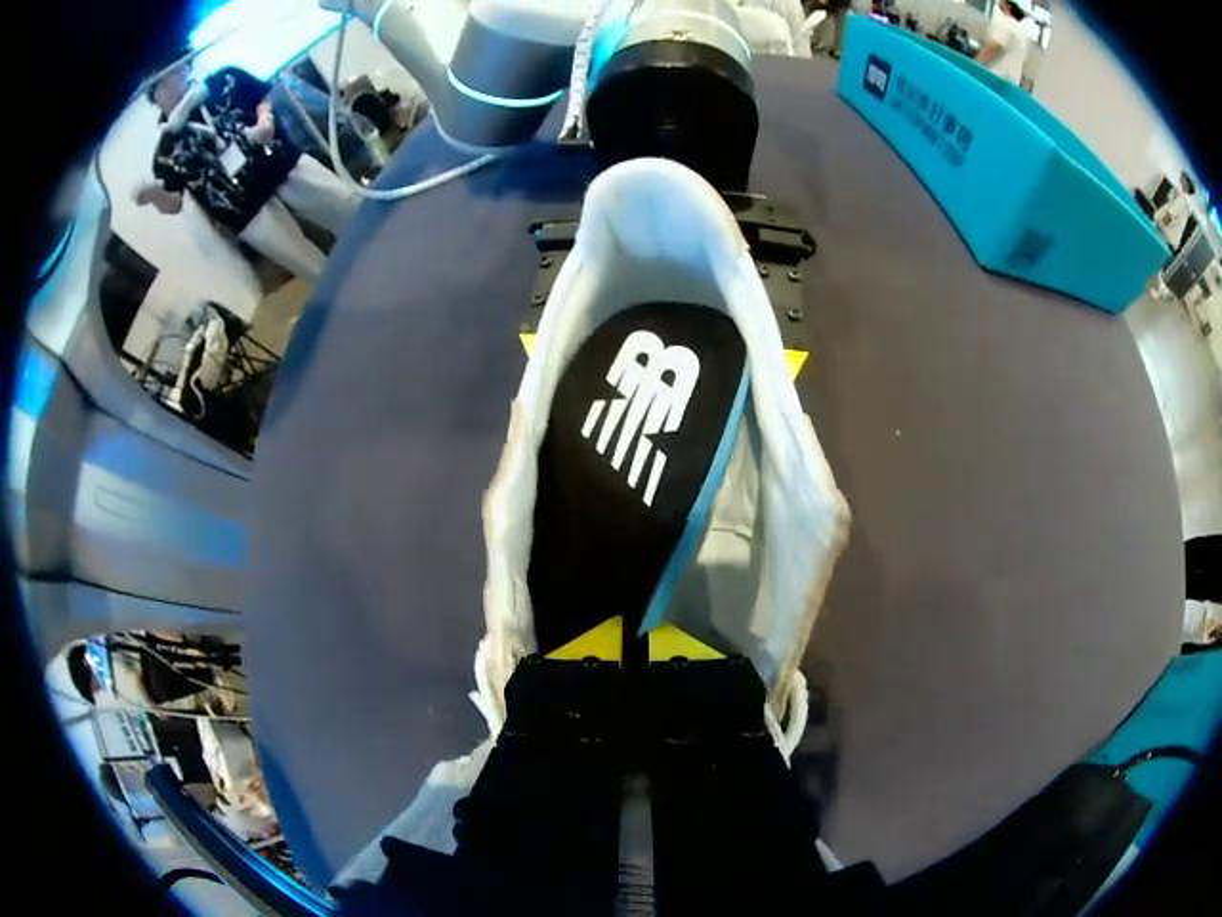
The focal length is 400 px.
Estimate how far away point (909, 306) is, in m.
0.20
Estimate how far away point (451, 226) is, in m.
0.28
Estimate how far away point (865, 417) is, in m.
0.19
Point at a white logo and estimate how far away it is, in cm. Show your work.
Position in the image: (655, 377)
Endpoints: (598, 399), (677, 429)
Apparent size = √((677 - 598)² + (429 - 399)²) = 85 px
Real size ≈ 2.4 cm
Distance = focal length × real size / apparent size = 400 × 2.4 / 85 = 11.3 cm
